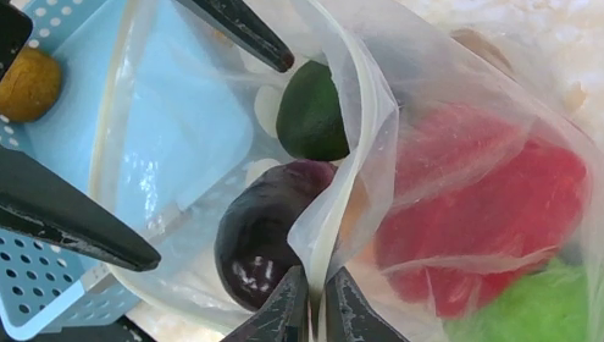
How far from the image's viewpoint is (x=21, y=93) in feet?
1.555

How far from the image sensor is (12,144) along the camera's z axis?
0.472 meters

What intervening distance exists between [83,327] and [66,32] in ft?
0.896

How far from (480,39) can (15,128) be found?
40.6 cm

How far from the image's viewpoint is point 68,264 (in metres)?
0.422

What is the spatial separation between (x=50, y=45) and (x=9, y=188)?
430 millimetres

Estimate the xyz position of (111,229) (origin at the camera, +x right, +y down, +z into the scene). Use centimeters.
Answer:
(-5.4, 1.7, 15.3)

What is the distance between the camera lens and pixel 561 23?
332 mm

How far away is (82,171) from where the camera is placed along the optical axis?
1.519ft

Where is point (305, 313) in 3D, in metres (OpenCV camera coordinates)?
(0.001, 0.033, 0.122)

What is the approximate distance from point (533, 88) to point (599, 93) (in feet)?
0.125

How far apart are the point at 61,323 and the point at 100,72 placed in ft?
0.761

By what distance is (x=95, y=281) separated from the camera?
0.318 metres

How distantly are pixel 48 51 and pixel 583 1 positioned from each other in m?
0.458

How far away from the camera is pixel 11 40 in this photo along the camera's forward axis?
170mm

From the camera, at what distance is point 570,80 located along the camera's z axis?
1.050ft

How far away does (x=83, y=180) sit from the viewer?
45.8 centimetres

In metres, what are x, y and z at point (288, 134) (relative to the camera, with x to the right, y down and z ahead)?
(-0.007, -0.019, 0.282)
